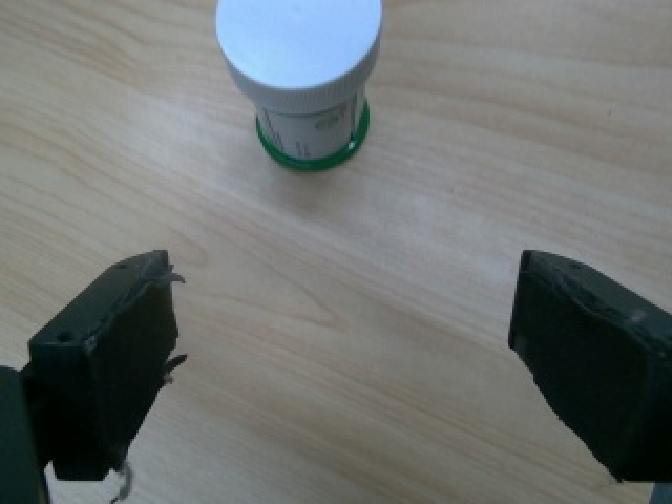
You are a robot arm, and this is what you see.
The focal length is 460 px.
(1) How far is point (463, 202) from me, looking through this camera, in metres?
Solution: 0.154 metres
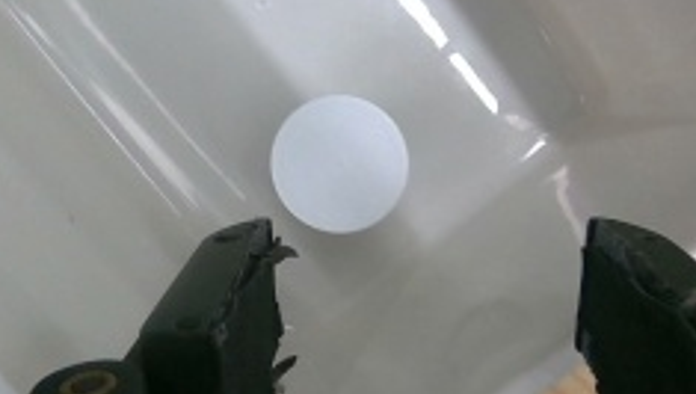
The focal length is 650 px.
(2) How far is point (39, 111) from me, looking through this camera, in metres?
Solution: 0.220 metres
